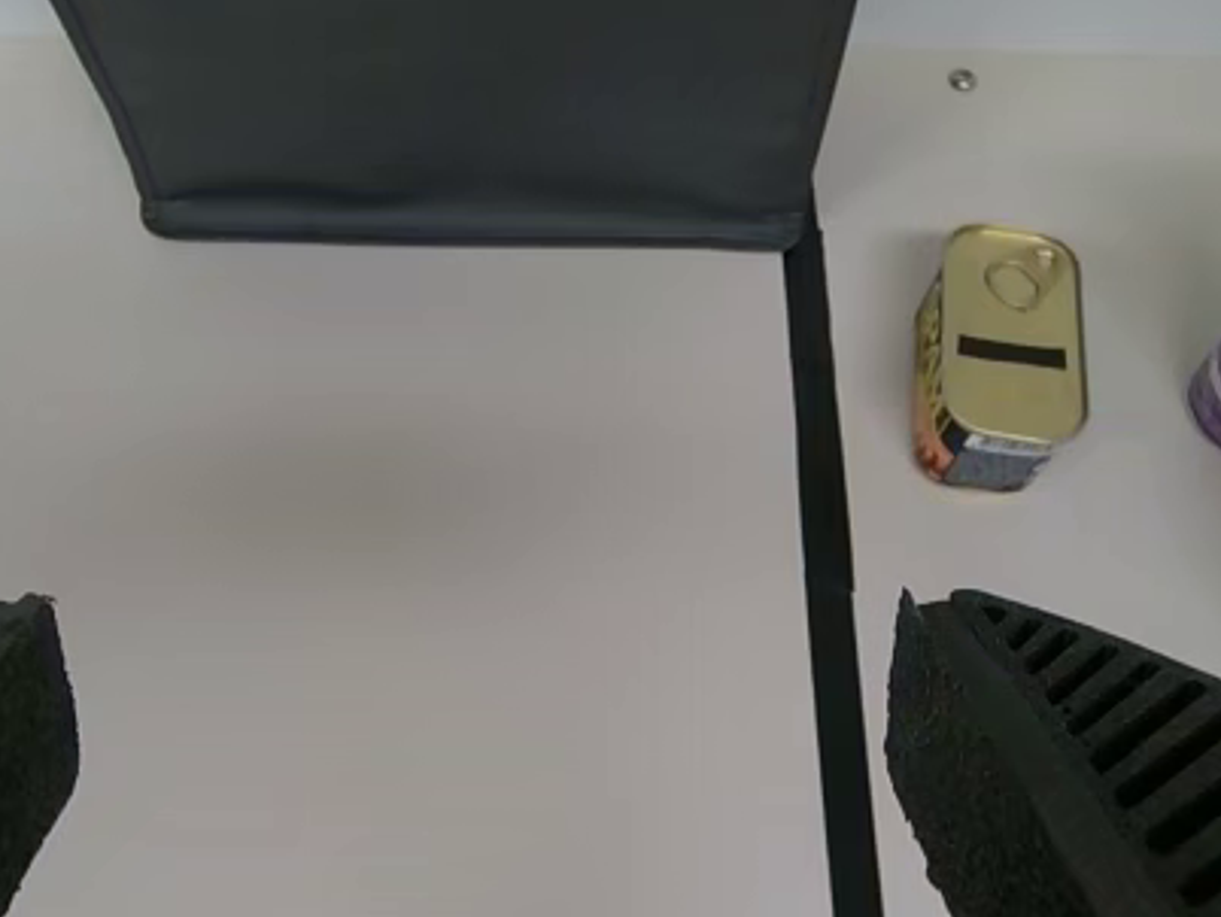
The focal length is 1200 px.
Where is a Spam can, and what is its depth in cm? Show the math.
Position in the image: (1000, 323)
Opposite edges: (1000, 229), (1000, 490)
Span in the image = 490 - 229 = 261 px
Physical span: about 10.9 cm
Depth = focal length * physical span / span in the image = 1200 * 10.9 / 261 = 50.1 cm
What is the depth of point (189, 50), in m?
0.447
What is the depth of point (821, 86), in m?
0.463
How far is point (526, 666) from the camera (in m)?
0.454
